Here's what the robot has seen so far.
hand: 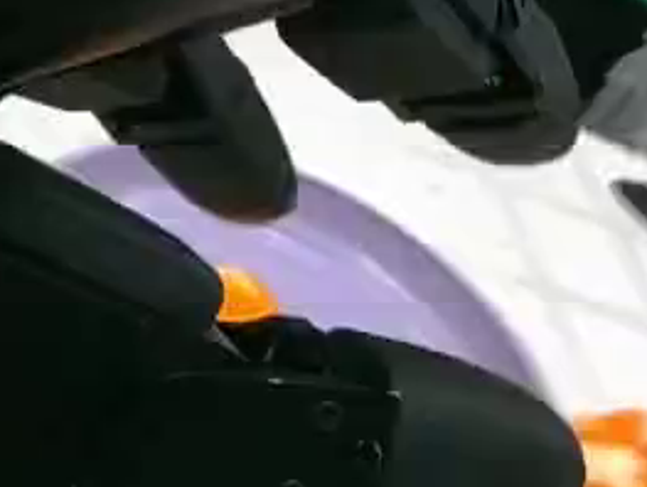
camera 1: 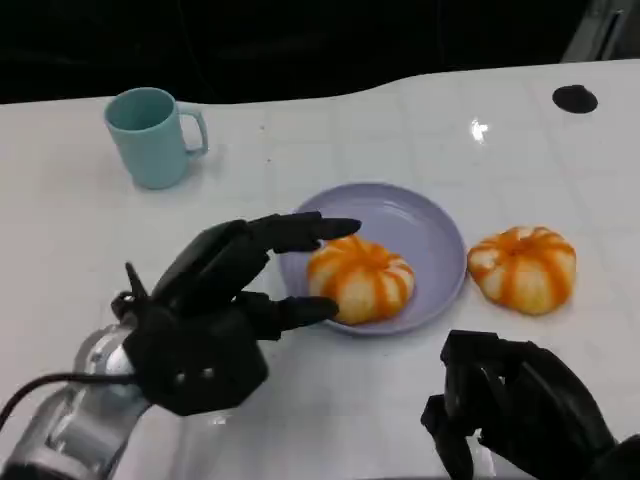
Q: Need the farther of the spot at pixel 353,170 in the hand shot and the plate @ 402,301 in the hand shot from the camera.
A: the spot at pixel 353,170 in the hand shot
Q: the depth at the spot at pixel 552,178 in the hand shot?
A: 59.8 cm
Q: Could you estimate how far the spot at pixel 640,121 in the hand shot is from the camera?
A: 100.6 cm
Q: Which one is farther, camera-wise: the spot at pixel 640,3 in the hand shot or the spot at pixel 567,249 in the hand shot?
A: the spot at pixel 640,3 in the hand shot
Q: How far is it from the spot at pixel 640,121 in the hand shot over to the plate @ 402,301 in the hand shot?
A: 70.9 cm
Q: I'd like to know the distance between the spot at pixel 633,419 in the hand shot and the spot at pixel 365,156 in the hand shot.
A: 18.9 cm
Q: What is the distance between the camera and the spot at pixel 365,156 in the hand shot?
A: 49.3 cm
